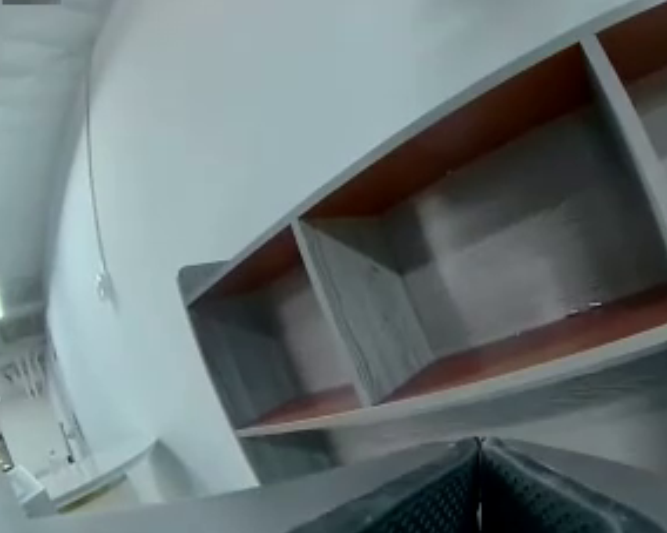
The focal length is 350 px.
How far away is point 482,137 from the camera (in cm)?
30.8

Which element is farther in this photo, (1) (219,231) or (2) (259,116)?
(1) (219,231)

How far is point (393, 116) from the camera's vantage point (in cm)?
43.7

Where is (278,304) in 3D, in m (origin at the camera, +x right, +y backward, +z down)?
(-0.095, -0.639, 0.063)

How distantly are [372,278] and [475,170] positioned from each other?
0.172m

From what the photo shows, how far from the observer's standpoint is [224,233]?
0.742m

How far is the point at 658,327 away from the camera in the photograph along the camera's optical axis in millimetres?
156

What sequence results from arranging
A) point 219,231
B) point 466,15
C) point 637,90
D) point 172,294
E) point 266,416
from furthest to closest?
1. point 172,294
2. point 219,231
3. point 266,416
4. point 466,15
5. point 637,90

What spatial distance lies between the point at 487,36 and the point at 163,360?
117.0cm

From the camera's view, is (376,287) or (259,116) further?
(259,116)

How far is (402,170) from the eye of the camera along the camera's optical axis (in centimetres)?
33.9

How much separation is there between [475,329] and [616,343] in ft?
0.696

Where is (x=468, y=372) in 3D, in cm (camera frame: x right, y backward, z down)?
(11.6, -29.8, 9.8)

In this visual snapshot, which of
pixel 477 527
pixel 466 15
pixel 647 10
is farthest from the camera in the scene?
pixel 466 15

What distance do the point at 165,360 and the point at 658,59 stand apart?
1.285m

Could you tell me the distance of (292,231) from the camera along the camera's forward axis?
1.339 feet

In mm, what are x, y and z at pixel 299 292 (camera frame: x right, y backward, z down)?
(-55, -595, 41)

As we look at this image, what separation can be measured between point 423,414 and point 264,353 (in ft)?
0.996

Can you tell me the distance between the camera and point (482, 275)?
14.73 inches

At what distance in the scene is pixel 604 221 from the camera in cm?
27.2

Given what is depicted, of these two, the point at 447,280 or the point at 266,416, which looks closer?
the point at 447,280

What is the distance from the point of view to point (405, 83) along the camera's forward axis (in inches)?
16.54

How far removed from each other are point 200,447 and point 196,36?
107.9 cm
